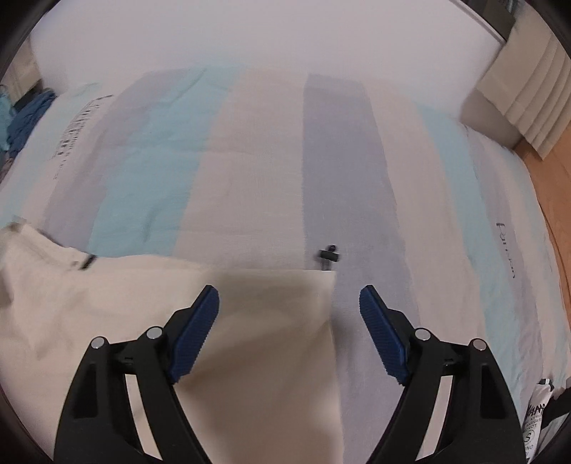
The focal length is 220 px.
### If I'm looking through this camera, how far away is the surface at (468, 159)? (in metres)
Approximately 0.387 metres.

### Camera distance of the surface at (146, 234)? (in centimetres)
Approximately 21.4 centimetres.

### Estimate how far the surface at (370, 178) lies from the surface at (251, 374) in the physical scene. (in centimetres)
I get 28.5 centimetres.

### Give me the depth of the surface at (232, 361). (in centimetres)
About 14.2 centimetres.

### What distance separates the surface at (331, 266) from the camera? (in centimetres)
22.8 centimetres from the camera.

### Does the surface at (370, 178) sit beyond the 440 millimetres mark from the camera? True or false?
false

